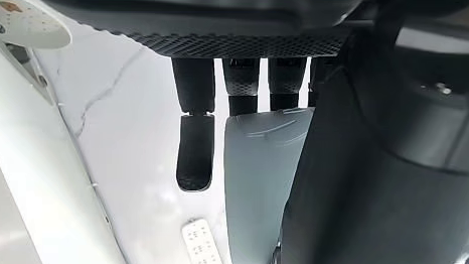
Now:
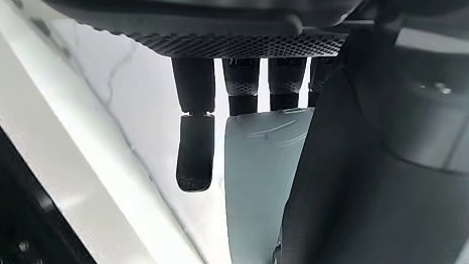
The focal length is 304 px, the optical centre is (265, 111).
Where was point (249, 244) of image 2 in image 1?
moved
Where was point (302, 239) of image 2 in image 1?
on the gripper
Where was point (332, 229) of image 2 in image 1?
on the gripper
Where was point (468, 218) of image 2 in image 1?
on the gripper
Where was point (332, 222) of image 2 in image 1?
on the gripper
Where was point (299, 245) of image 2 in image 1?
on the gripper
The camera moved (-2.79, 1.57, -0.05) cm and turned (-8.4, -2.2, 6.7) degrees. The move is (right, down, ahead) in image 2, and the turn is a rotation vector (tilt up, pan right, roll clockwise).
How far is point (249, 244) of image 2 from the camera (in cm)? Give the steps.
Match in image 1: it moved, so can't triangulate
Estimated depth ≈ 10.9 cm
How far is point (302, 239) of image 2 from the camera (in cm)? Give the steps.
Match in image 1: it moves with the camera, so can't triangulate
Estimated depth ≈ 7.3 cm
